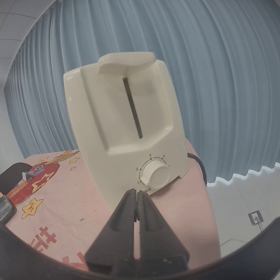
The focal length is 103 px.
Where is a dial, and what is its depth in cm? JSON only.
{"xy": [155, 175], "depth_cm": 10.1}
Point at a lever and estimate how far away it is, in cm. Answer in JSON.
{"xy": [127, 62], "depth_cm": 7.6}
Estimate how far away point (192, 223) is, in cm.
7.7
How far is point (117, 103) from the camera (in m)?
0.095
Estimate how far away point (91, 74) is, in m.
0.077
